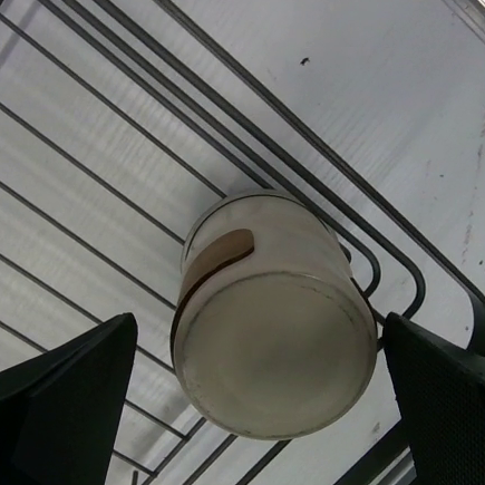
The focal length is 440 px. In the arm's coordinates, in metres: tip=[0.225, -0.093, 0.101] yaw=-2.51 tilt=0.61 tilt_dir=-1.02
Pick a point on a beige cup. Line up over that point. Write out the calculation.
Beige cup: pixel (272, 336)
Going straight down, the gripper lands at: (256, 311)
Gap right in the image: about 0.004 m
Gap up in the image: about -0.002 m
Image right, in the arm's axes = (cos(yaw), sin(yaw)) = (cos(-2.51), sin(-2.51)) = (-0.807, -0.590)
Image up, in the arm's axes = (-sin(yaw), cos(yaw)) = (0.590, -0.807)
Move = gap right * image right + gap up * image up = 0.004 * (-0.807, -0.590) + (-0.002) * (0.590, -0.807) = (-0.004, -0.001) m
Target = tip + move = (0.225, -0.093) + (-0.004, -0.001) = (0.221, -0.094) m
Distance to move = sqrt((-0.004)^2 + (-0.001)^2) = 0.004 m
Lined up before the move (within 0.02 m)? 0.004 < 0.02, so yes
